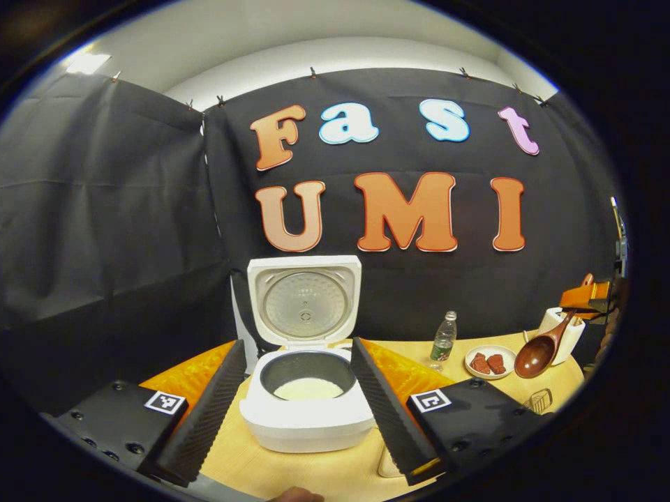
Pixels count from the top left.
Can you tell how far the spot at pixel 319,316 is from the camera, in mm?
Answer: Estimated at 521 mm.
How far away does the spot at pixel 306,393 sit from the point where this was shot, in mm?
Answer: Maybe 450 mm.
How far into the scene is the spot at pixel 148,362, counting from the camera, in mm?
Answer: That's 488 mm.
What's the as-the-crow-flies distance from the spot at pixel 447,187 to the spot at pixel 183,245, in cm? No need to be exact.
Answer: Roughly 106 cm in a straight line.
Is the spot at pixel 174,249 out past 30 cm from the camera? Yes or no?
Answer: Yes
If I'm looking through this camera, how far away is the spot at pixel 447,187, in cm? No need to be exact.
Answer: It's 70 cm away.
